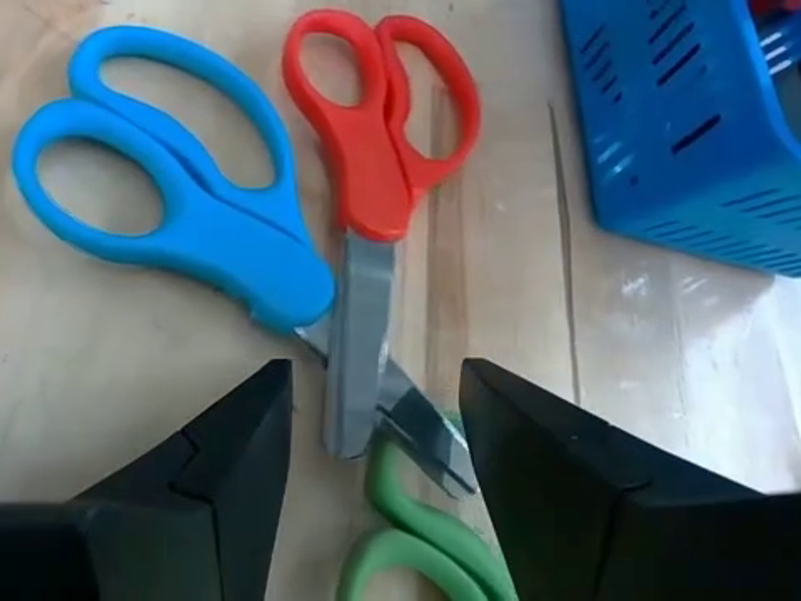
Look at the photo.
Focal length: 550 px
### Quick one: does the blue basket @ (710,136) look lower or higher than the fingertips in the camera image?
The blue basket @ (710,136) is higher in the camera image.

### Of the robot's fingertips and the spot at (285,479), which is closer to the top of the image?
The robot's fingertips are closer to the top edge than the spot at (285,479).

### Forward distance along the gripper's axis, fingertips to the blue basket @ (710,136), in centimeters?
Around 3.2 cm to go.

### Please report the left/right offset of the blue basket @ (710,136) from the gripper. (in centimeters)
Just about 7.3 cm right.

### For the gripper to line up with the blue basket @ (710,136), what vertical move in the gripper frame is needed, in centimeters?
4.7 cm up relative to the gripper axis.

